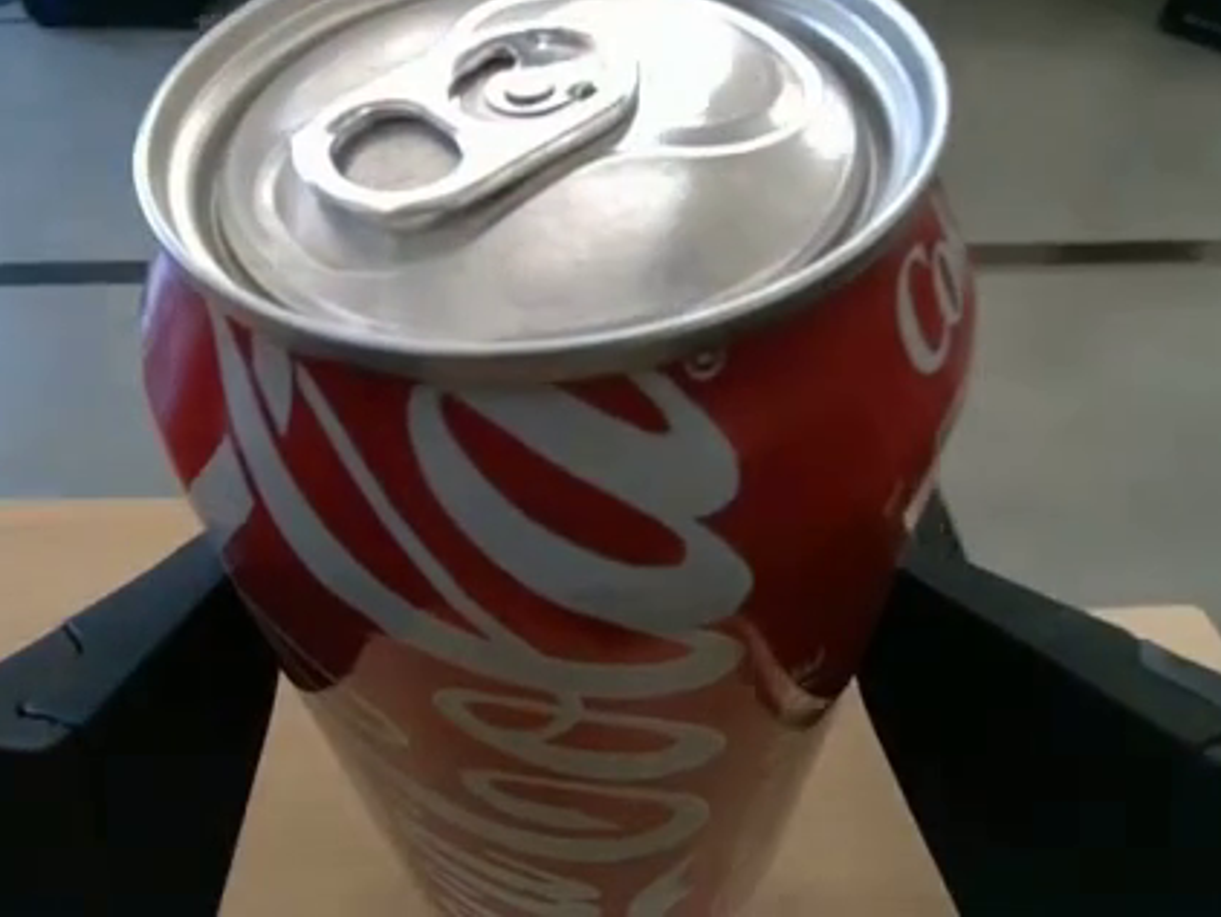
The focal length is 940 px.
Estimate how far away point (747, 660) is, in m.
0.064
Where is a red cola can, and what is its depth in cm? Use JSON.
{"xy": [556, 310], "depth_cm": 5.9}
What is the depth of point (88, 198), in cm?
210.5
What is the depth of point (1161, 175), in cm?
208.7
